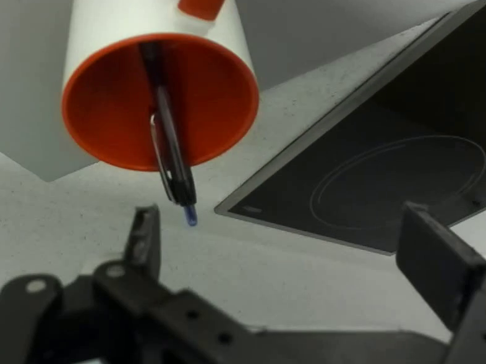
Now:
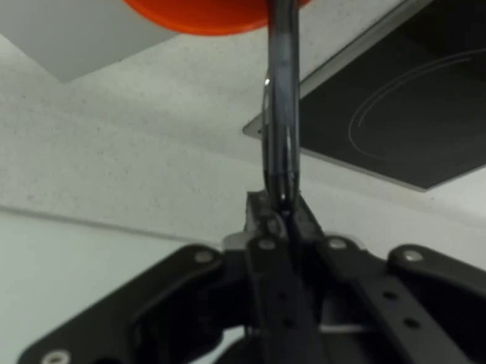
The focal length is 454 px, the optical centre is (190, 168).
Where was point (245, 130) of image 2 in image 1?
[216, 210]
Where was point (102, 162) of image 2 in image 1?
[85, 247]
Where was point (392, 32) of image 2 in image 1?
[334, 127]
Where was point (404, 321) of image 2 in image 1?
on the gripper
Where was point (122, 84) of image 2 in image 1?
[101, 177]
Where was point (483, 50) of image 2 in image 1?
[416, 138]
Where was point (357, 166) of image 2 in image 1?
[325, 236]
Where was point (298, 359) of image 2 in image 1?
on the gripper
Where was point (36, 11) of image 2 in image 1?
[23, 129]
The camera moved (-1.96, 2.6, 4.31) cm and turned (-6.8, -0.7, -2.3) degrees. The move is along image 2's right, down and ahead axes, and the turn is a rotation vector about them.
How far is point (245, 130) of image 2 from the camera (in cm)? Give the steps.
In image 1: (216, 210)
Lens distortion: small
Without the rotation = (216, 210) rotated by (6.8, 0.7, 2.3) degrees = (221, 157)
Disparity in y = 157 - 130 = 27 px
Pixels from centre = 157 - 168 = -11 px
Depth = (focal length × move down - pixels from centre × move ahead) / disparity = (454 × 2.6 - (-11) × 4.31) / 27 = (1180.4 - (-47.41)) / 27 = 1227.81 / 27 = 45.5 cm
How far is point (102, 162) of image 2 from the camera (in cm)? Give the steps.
In image 1: (85, 247)
Lens distortion: small
Without the rotation = (85, 247) rotated by (6.8, 0.7, 2.3) degrees = (90, 188)
Disparity in y = 188 - 162 = 26 px
Pixels from centre = 188 - 168 = 20 px
Depth = (focal length × move down - pixels from centre × move ahead) / disparity = (454 × 2.6 - 20 × 4.31) / 26 = (1180.4 - 86.2) / 26 = 1094.2 / 26 = 42.1 cm
